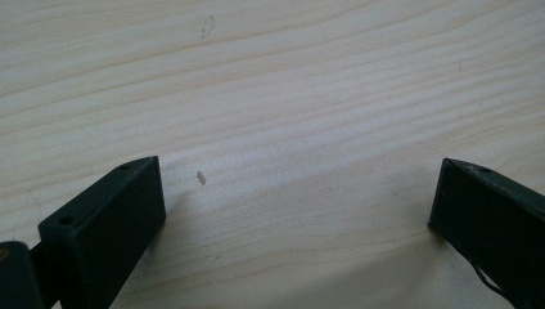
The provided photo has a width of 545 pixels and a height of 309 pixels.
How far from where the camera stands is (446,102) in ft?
0.393

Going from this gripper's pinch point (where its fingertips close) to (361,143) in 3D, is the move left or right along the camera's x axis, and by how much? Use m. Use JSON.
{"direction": "right", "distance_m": 0.025}

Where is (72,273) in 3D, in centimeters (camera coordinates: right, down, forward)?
(-4.0, 2.4, 5.5)

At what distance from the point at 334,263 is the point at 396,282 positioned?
20 millimetres

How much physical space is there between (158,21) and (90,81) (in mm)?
47

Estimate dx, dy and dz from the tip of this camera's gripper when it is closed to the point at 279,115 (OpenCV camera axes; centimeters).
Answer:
(-0.7, -2.3, 0.5)

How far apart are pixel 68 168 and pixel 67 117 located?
0.025 metres

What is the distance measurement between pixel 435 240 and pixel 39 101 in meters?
0.169

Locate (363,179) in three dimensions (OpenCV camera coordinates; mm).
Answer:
(34, 10, 104)

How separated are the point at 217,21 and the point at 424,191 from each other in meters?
0.125

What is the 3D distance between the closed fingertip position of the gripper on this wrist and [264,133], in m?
0.020

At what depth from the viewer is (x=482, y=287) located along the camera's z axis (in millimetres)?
84

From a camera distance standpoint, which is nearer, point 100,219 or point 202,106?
point 100,219

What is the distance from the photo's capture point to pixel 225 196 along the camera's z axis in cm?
10.2

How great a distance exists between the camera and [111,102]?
0.398 ft

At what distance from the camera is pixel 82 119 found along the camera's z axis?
0.118 metres

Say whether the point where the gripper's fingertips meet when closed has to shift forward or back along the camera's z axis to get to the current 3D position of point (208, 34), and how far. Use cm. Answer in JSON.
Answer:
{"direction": "forward", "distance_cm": 2.8}

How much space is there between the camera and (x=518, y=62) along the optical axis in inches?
5.12

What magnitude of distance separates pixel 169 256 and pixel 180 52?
9.4 centimetres

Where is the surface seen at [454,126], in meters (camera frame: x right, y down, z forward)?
(0.076, -0.011, 0.114)

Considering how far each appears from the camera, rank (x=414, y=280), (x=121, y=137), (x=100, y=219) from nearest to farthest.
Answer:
(x=100, y=219) → (x=414, y=280) → (x=121, y=137)

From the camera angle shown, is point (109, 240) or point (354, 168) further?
point (354, 168)

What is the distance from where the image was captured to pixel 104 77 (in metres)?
0.128

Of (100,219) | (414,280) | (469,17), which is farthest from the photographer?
(469,17)

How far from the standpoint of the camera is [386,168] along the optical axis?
0.106 m

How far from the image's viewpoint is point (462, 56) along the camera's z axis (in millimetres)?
132

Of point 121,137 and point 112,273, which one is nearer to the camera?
point 112,273
